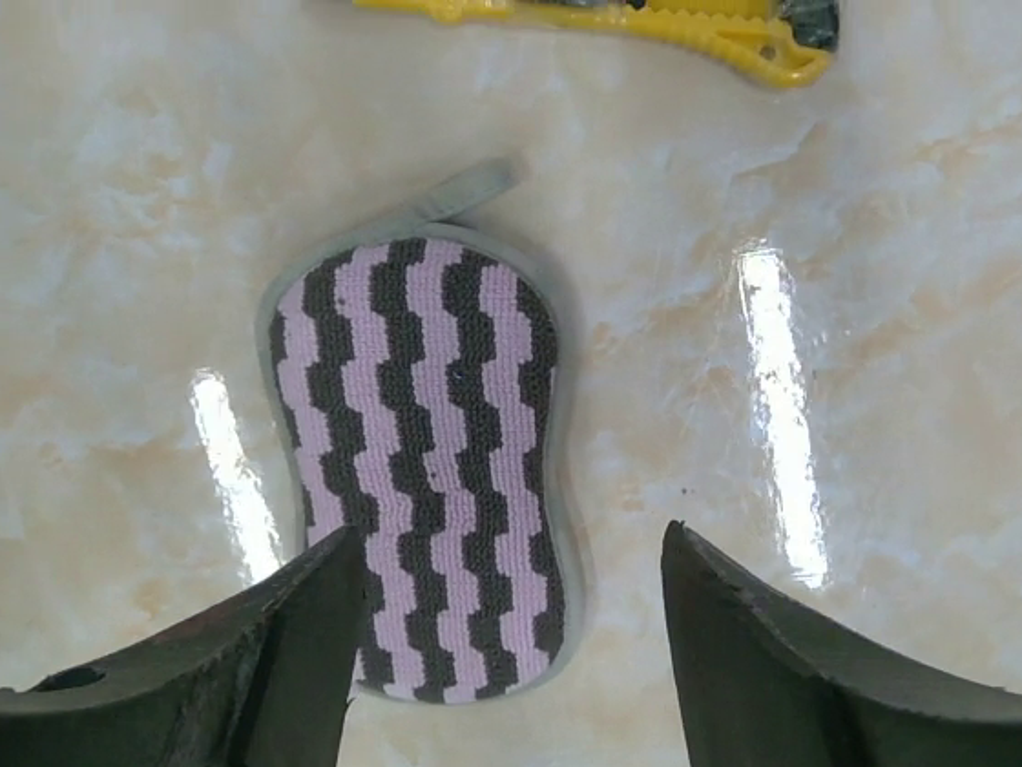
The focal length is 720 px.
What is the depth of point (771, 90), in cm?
19.4
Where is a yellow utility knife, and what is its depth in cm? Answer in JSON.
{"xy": [780, 41], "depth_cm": 18.3}
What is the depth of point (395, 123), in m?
0.20
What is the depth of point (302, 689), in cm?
10.1
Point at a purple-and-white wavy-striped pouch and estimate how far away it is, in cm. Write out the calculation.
Pixel: (415, 347)
Edges: (389, 240), (488, 699)
Size in the image = sqrt((488 - 389)**2 + (699 - 240)**2) = 470 px
Actual size ~ 14.1 cm
Distance from the camera = focal length * actual size / size in the image = 720 * 14.1 / 470 = 21.6 cm
